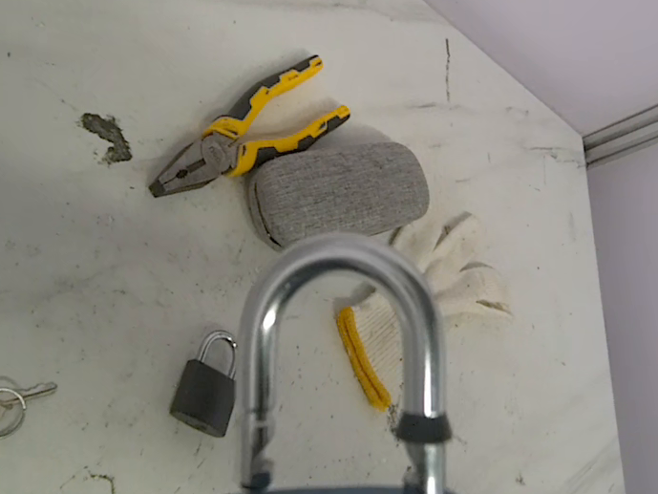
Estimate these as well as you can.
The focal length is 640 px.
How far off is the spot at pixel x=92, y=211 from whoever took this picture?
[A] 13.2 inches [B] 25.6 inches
A
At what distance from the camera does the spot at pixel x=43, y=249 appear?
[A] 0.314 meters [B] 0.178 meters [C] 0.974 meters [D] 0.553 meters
A
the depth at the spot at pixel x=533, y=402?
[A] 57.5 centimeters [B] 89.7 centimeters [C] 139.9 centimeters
A
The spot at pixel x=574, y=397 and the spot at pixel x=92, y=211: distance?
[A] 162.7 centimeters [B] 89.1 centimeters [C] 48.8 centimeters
C
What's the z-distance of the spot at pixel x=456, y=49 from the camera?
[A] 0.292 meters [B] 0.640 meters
B
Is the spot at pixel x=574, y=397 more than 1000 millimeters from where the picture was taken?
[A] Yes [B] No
B
